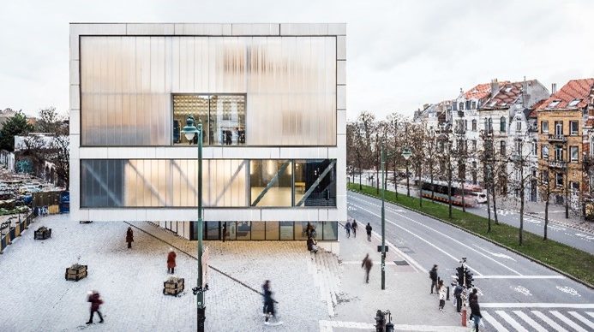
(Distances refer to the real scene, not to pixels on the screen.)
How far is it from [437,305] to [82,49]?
25578mm

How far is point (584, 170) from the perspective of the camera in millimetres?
45562

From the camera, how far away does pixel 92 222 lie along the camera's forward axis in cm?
4019

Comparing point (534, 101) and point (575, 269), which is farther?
point (534, 101)

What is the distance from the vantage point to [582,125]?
52.8m

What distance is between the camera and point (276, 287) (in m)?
24.7

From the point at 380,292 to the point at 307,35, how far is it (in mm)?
16137

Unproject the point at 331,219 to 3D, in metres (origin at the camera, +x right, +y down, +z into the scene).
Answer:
(2.18, 3.40, 30.95)

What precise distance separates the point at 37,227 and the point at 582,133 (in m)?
54.0

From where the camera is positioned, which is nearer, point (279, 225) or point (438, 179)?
point (279, 225)

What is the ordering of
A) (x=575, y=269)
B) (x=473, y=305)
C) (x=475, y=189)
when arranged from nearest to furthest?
(x=473, y=305) < (x=575, y=269) < (x=475, y=189)

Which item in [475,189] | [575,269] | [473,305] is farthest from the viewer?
[475,189]

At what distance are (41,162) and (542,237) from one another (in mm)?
68600

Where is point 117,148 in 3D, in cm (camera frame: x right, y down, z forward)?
(-1118, -109, 3027)

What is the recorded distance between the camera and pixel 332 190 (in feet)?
102

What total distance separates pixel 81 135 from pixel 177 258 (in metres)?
9.84

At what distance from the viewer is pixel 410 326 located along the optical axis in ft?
69.1

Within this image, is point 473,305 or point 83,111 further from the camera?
point 83,111

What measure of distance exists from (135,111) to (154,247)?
8.81m

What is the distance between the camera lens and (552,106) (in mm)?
57500

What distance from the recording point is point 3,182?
72.9 metres

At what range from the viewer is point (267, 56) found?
30.6m

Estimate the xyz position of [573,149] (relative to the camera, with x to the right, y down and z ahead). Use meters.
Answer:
(30.53, -1.84, 53.72)
